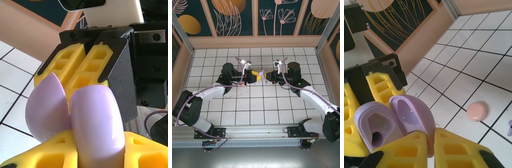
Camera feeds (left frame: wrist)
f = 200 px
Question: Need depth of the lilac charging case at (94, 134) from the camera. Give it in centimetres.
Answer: 7.0 centimetres

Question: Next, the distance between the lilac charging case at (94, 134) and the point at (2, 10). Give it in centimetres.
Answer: 69.3 centimetres

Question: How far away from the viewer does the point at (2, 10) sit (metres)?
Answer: 0.650 metres

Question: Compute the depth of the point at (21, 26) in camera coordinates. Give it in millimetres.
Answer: 670 millimetres

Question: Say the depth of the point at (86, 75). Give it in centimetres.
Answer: 11.7 centimetres

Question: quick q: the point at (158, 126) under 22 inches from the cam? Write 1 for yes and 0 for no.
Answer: 1

